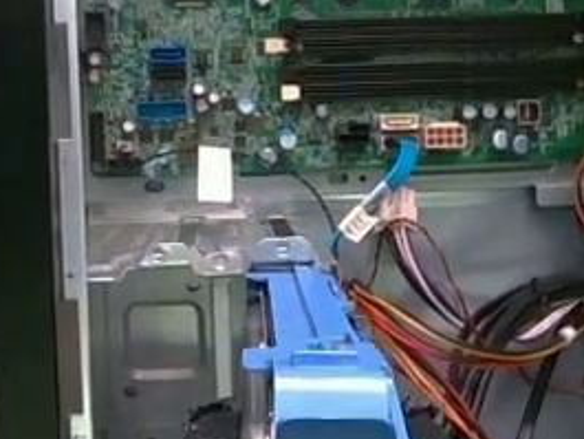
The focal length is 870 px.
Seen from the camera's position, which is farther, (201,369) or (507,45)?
(201,369)

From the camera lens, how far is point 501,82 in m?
0.39

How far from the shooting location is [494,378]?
1.410ft

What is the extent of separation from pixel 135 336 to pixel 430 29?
19.6 cm

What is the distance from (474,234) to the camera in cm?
41.7

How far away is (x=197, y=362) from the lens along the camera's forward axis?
0.42 meters

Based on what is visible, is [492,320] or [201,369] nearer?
[492,320]

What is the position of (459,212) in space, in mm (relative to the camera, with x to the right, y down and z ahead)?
(78, -4, 415)

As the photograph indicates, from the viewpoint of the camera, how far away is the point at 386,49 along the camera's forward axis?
1.272 feet

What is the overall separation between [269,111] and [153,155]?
5.6cm

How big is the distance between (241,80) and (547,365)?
0.20 meters

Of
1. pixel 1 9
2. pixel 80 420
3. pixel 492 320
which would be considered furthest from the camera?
pixel 492 320

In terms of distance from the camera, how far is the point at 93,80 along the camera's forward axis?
1.236 feet

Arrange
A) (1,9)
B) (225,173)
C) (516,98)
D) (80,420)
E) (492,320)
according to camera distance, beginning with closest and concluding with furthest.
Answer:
(1,9) → (80,420) → (225,173) → (492,320) → (516,98)

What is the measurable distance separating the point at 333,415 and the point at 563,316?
26.8 cm

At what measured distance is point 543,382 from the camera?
0.42 meters

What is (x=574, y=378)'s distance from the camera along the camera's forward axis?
43.1 centimetres

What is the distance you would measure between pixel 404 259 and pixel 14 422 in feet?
0.66

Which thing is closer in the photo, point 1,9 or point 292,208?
point 1,9

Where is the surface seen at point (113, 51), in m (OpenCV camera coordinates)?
(-0.080, -0.075, 0.384)

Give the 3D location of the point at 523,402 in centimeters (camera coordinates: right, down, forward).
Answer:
(11.0, 8.6, 43.0)

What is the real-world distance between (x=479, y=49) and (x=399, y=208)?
0.264 feet

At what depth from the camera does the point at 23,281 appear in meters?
0.24
